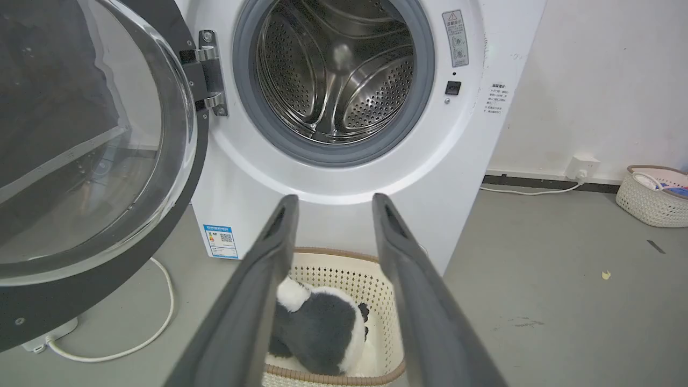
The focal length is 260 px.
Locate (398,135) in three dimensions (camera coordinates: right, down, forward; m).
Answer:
(0.106, -0.098, 0.483)

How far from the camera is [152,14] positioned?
0.31m

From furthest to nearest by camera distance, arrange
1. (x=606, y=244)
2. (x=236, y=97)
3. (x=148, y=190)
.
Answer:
(x=606, y=244)
(x=236, y=97)
(x=148, y=190)

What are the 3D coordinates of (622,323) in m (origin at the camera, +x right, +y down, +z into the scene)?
(0.683, 0.328, 0.587)

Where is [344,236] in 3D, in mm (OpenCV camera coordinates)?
(7, 110, 600)

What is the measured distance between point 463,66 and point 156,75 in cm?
43.3

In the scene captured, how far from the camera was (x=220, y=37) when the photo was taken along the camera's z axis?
41.9cm

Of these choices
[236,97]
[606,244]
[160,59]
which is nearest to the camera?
[160,59]

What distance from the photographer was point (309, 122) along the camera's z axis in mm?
544

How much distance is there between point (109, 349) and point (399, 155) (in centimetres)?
69.7

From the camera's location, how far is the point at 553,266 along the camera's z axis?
73.9 centimetres

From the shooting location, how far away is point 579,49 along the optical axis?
81.1 centimetres

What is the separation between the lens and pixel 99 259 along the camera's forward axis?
260 millimetres

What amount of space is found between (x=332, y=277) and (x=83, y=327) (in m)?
0.55

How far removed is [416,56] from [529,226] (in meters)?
0.79

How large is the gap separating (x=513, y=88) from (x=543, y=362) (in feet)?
1.82

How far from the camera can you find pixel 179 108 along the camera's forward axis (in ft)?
1.03

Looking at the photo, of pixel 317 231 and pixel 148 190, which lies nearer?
pixel 148 190

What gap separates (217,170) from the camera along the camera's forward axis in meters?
0.53

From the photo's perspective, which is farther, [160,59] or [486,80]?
[486,80]

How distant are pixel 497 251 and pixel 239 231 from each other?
0.74 metres

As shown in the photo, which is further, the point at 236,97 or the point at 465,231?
the point at 465,231

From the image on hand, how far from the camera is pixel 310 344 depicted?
439 mm
